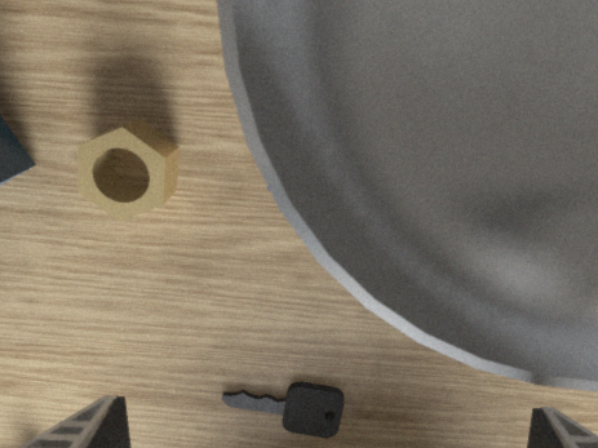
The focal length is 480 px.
Prompt: The gripper needs to line up with the bowl seen at (488, 102); what side-to-side move does that take?
1. right: 47 mm
2. left: 47 mm
Response: 1

Prompt: the nut seen at (111, 185) less than 60 mm from the end effector fingertips
1. No
2. Yes
Response: 1

Prompt: Operator question: is the key seen at (297, 407) on the right of the gripper?
1. No
2. Yes
Response: 1

Prompt: To point my fingers straight at the bowl seen at (488, 102), up or down in my image?
1. up
2. down
Response: 1

Prompt: If the end effector wanted to touch the point at (164, 429), how should it shift along each of its own axes?
1. right: 62 mm, up: 54 mm, forward: 54 mm
2. left: 62 mm, up: 54 mm, forward: 54 mm
3. right: 62 mm, down: 54 mm, forward: 54 mm
4. left: 62 mm, down: 54 mm, forward: 54 mm
Response: 4

